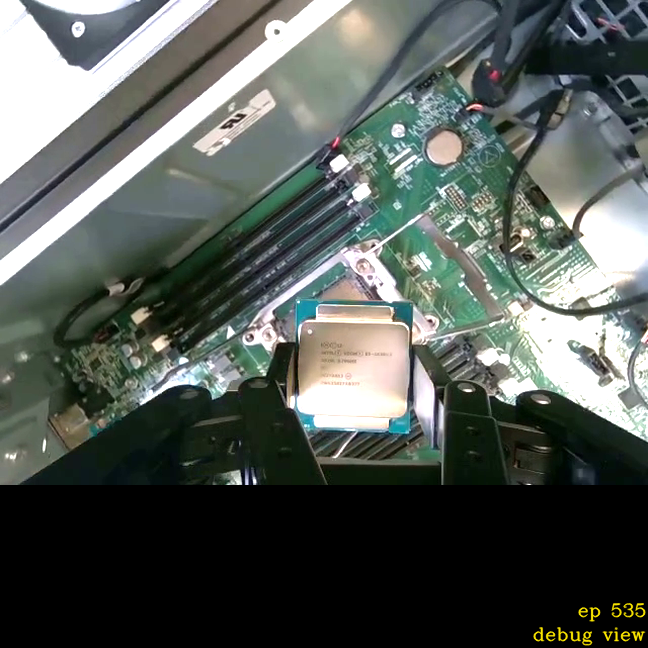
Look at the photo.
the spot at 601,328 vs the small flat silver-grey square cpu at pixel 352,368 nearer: The small flat silver-grey square cpu at pixel 352,368.
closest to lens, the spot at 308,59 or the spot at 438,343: The spot at 308,59.
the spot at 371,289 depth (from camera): 9 inches.
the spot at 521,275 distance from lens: 9 inches.
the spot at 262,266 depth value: 10 inches.
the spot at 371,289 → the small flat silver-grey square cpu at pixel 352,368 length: 4 inches.
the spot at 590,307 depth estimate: 9 inches.
